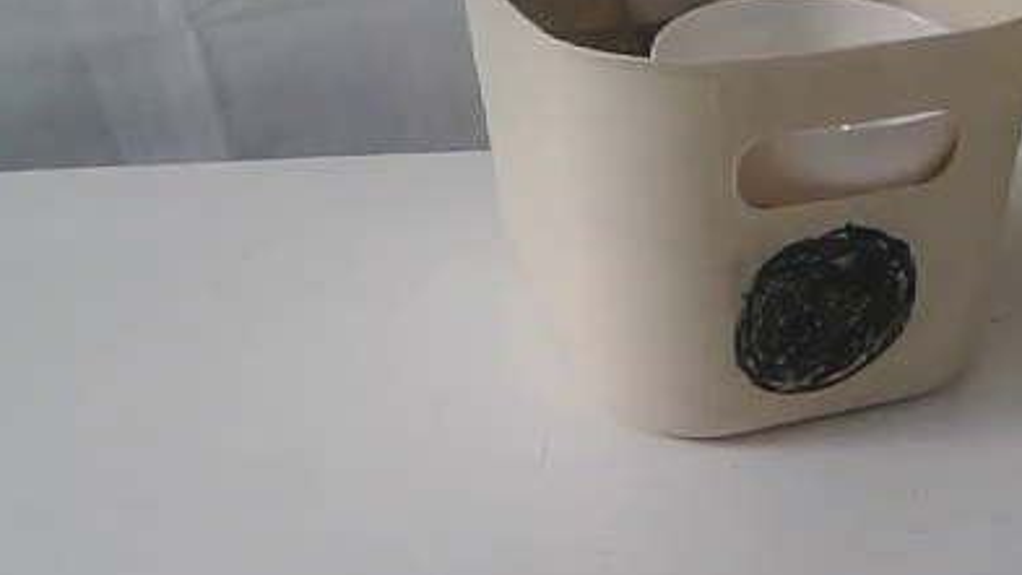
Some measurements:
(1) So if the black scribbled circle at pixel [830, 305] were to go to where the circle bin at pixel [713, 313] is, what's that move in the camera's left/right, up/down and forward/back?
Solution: Left 0.040 meters / down 0.004 meters / back 0.012 meters
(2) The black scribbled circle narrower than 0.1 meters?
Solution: Yes
